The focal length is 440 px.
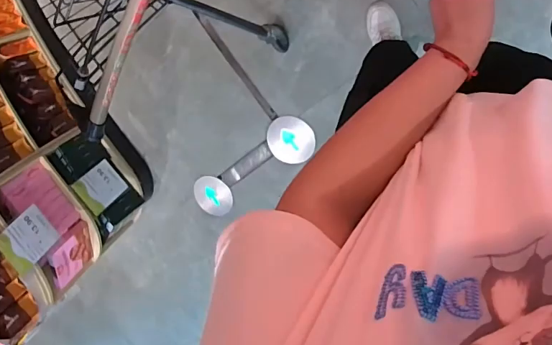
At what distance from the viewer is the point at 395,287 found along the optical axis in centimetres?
21.2

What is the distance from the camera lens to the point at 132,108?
1772mm

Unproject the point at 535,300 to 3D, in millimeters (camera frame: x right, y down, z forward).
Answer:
(119, 64, 178)

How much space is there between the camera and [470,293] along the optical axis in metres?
0.201

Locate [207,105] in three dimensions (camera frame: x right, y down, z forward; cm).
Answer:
(-26.5, -24.5, 164.6)

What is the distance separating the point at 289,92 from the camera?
1.497 meters

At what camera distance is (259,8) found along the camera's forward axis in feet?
4.495

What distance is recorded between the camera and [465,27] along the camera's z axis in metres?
0.400

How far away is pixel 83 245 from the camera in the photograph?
154.8 centimetres

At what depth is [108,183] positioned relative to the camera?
1.644 metres

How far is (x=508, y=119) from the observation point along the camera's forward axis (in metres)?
0.327

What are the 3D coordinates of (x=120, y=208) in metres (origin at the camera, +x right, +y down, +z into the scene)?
(-0.616, 0.137, 1.656)
